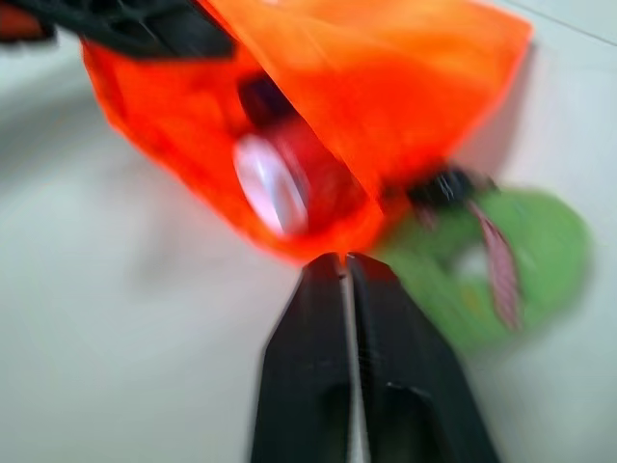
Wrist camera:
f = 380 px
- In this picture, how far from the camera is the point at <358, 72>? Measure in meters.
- approx. 0.127 meters
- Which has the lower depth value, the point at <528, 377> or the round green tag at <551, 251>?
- the point at <528, 377>
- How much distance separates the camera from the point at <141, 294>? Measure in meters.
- approx. 0.145 meters
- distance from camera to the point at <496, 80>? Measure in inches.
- approx. 6.6 inches
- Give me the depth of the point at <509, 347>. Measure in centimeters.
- approx. 12.0 centimeters
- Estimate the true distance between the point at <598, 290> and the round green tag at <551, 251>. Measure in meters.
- approx. 0.019 meters
